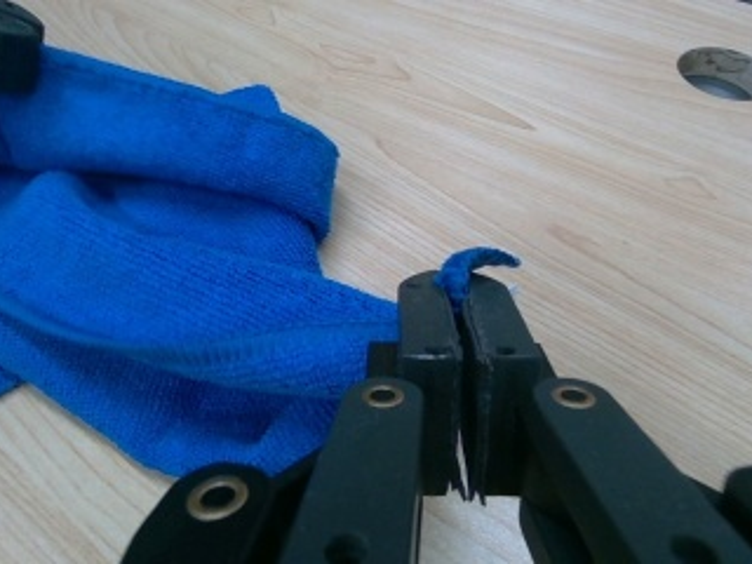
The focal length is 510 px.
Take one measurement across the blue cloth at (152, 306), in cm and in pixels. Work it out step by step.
Actual size ≈ 12.8 cm
Opposite edges: (152, 78), (152, 466)
Size in the image = 466 - 78 = 388 px
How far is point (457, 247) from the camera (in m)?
0.202
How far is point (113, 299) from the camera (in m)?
0.160
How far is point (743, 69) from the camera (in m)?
0.273
